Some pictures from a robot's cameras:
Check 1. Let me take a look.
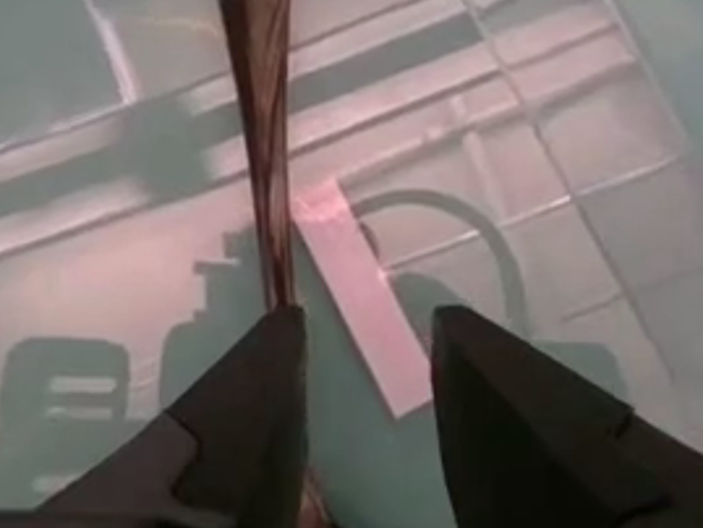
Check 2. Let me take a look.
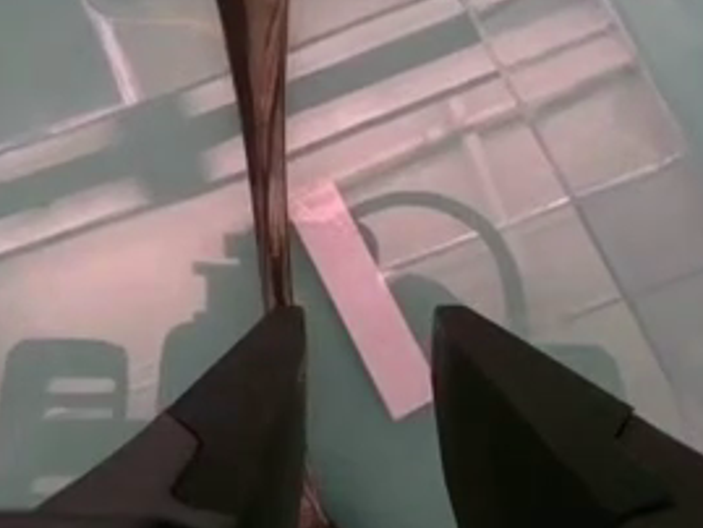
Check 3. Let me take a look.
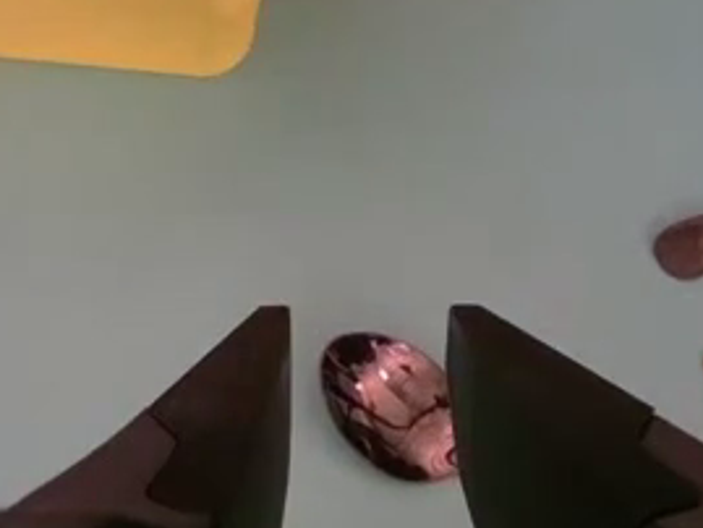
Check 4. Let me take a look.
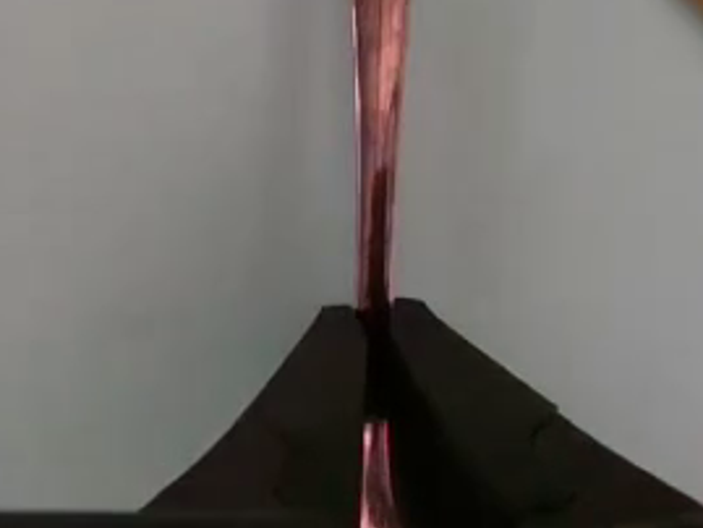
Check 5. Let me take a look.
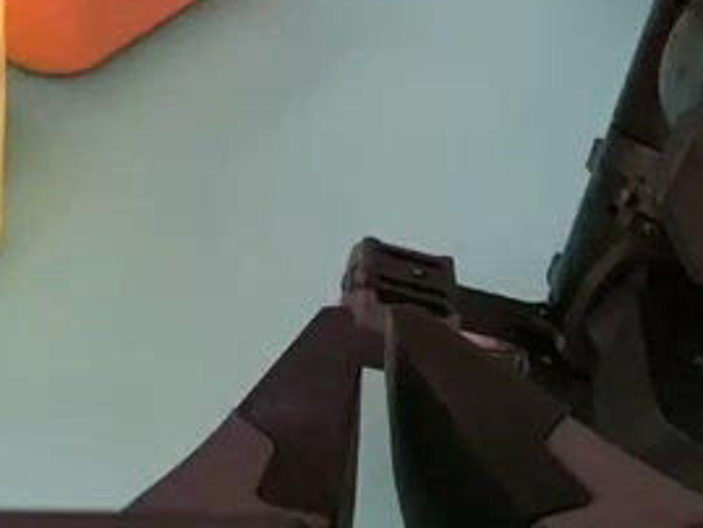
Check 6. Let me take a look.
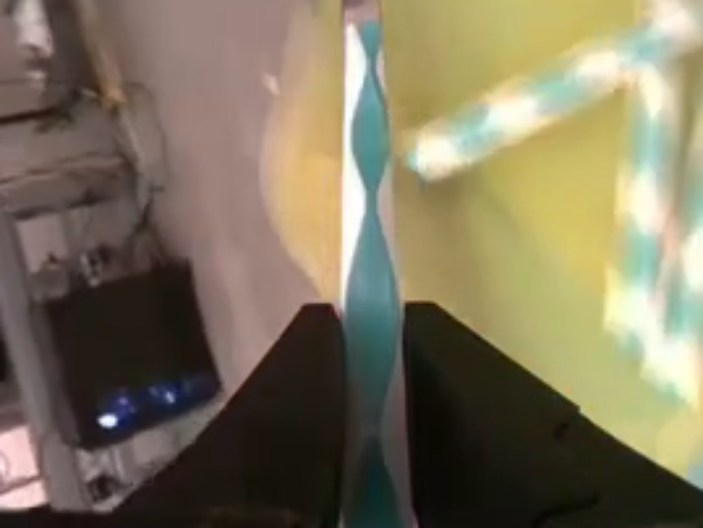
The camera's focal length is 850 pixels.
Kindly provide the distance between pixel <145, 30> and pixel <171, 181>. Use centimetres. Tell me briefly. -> Roughly 49.0 cm in a straight line.
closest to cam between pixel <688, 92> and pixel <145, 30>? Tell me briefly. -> Closer: pixel <688, 92>
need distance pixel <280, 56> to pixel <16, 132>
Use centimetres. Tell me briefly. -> Around 187.3 cm.
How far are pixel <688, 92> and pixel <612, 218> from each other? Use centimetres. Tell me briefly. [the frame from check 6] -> Estimated: 4.1 cm.
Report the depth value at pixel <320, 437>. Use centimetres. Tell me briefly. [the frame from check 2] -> Depth: 14.2 cm.
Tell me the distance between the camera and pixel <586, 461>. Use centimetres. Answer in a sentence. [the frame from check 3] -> I'd estimate 7.0 cm.
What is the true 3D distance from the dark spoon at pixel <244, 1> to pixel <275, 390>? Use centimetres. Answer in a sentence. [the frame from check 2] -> I get 8.3 cm.
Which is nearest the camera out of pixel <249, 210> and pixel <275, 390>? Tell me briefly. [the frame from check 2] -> Closer: pixel <275, 390>
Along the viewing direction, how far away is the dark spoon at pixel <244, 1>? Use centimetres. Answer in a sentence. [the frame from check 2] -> The camera is 14.0 cm from the dark spoon at pixel <244, 1>.
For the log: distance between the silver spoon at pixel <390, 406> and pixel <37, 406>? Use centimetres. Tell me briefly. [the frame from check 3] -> Looks like 11.1 cm.
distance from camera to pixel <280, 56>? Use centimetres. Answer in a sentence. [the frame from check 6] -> Its depth is about 194.6 cm.
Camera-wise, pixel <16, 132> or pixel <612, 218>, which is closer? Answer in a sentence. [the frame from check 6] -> The nearer one is pixel <612, 218>.
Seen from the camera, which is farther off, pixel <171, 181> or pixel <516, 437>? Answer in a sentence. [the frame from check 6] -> Pixel <171, 181> lies farther out.
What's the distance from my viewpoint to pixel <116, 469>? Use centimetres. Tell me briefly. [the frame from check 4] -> 11.1 cm, roughly.
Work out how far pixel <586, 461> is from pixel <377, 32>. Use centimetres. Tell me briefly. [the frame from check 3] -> Estimated: 28.6 cm.
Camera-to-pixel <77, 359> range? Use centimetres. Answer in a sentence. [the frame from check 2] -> I'd say 14.0 cm.
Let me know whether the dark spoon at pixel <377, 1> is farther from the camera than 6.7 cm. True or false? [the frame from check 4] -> True
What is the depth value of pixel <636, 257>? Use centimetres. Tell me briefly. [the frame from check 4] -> Maybe 12.6 cm.
